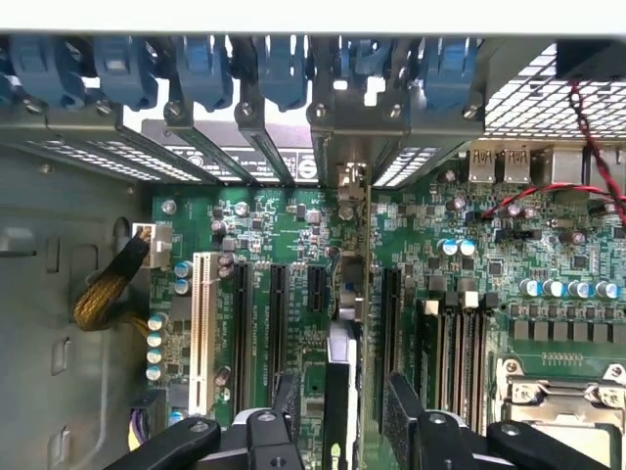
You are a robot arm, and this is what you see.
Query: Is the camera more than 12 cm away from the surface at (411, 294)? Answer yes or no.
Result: yes
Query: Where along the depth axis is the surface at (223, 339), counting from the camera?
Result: 21.7 cm from the camera.
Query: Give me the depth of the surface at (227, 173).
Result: Roughly 18.8 cm.
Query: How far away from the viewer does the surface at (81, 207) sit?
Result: Around 17.0 cm.
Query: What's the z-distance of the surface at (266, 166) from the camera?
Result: Approximately 17.5 cm.
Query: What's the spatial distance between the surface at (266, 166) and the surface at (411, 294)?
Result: roughly 10.6 cm
